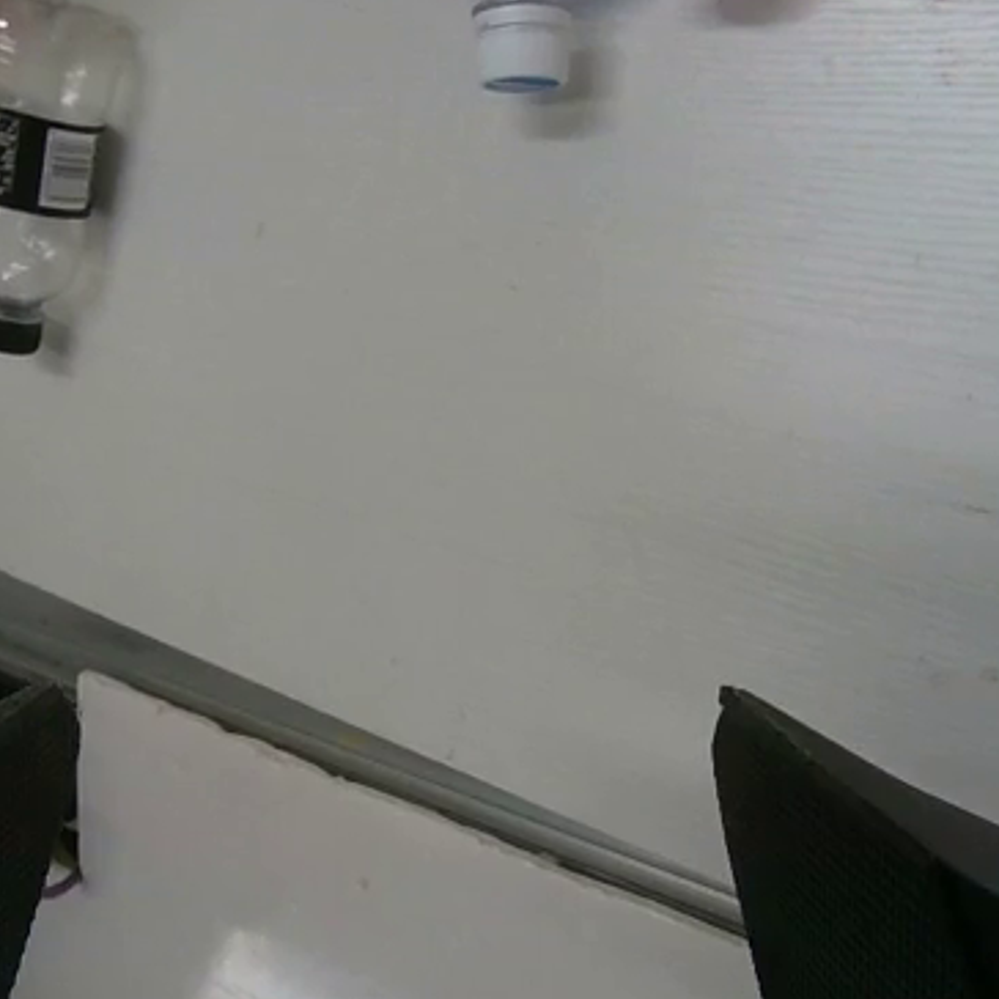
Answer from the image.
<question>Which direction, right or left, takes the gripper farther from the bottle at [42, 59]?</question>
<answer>right</answer>
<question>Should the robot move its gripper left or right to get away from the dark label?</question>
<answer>right</answer>
